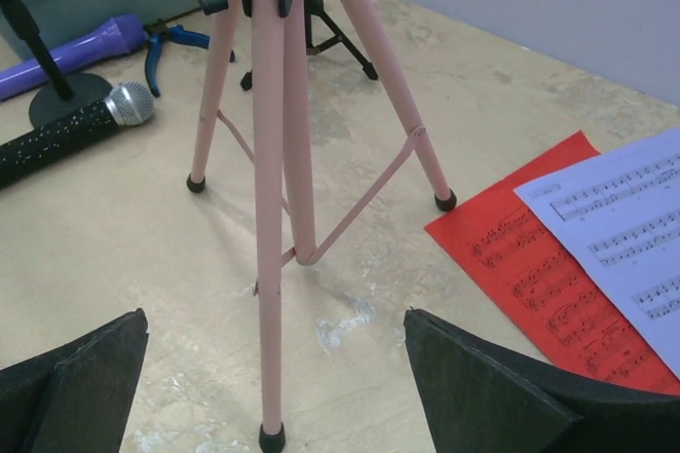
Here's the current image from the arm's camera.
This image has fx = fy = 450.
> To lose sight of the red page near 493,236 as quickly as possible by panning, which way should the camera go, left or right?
left
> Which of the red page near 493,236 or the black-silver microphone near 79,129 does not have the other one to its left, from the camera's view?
the black-silver microphone
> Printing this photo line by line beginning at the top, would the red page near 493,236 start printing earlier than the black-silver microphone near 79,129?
no
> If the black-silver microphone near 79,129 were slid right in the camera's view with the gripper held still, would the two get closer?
yes
